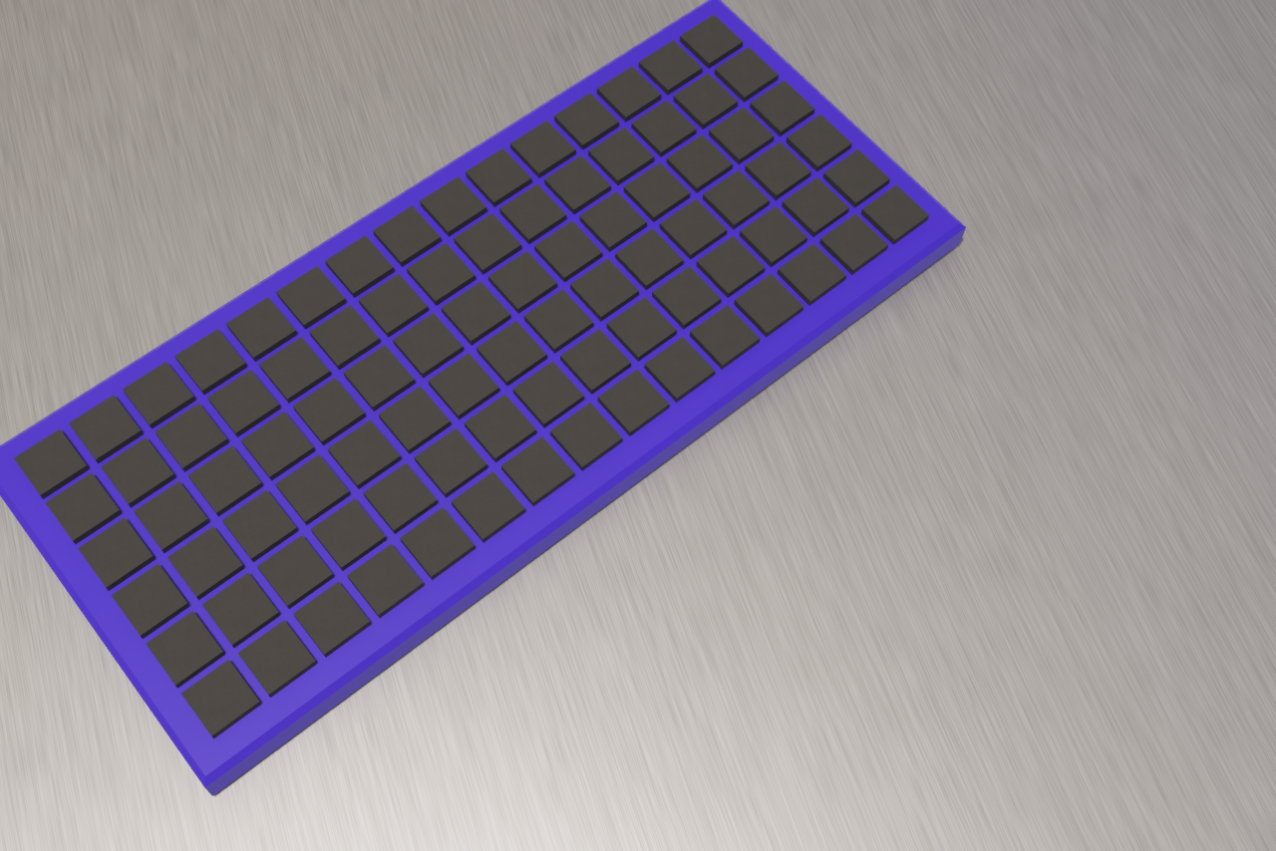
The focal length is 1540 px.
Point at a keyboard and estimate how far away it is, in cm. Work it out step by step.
Position in the image: (460, 382)
Edge pixels: (95, 629), (820, 93)
Size in the image = sqrt((820 - 95)^2 + (629 - 93)^2) = 902 px
True size ≈ 29.9 cm
Distance from the camera = focal length * true size / size in the image = 1540 * 29.9 / 902 = 51.0 cm
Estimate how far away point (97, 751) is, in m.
0.45
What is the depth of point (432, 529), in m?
0.46
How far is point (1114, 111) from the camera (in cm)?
56.1
